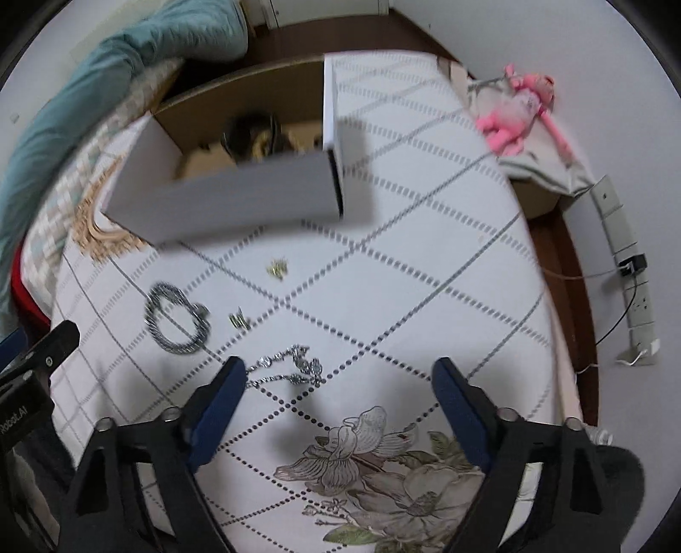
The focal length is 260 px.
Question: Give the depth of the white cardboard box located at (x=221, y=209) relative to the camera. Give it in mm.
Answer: 155 mm.

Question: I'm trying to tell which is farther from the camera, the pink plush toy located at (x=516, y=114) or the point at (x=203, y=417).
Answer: The pink plush toy located at (x=516, y=114).

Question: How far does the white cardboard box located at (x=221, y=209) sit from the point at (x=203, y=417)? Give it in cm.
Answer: 13.2 cm.

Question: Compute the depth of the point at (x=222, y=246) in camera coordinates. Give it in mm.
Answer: 185 mm.

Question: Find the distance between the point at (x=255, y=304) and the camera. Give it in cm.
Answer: 17.0 cm.

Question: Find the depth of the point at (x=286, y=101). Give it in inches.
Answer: 7.2 in.

